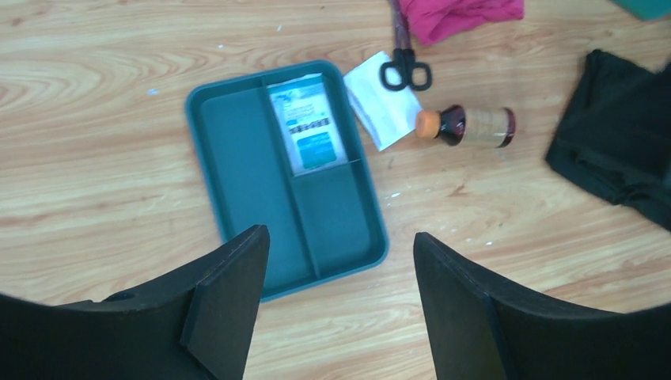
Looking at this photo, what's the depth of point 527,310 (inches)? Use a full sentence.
In camera coordinates, point 527,310 has a depth of 2.5 in.
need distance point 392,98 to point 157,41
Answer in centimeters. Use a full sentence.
The Euclidean distance from point 392,98 to point 157,41 measures 25.1 cm.
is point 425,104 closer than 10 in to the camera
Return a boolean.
false
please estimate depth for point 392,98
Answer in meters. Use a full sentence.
The estimated depth of point 392,98 from the camera is 0.378 m.
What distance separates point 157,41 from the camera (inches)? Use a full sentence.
Point 157,41 appears at a camera distance of 13.5 in.
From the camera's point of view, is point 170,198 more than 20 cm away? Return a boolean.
true
